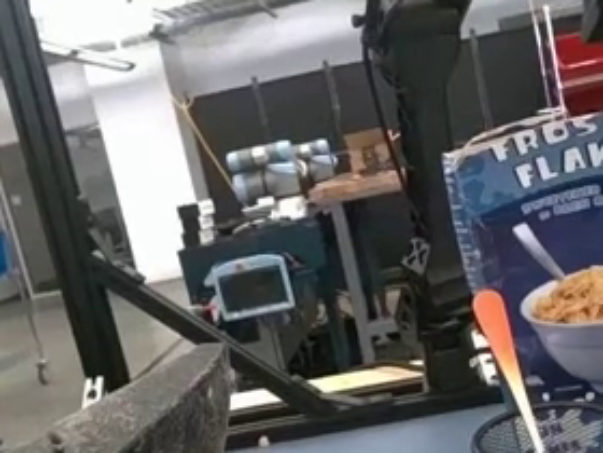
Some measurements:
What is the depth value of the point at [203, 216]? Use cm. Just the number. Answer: 296.6
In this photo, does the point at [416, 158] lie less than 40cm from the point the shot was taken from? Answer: no
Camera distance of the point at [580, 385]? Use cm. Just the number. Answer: 50.6
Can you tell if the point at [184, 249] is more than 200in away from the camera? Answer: no
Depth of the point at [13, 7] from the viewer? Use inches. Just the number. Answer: 28.2
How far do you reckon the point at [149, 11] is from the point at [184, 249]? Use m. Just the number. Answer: 2.556
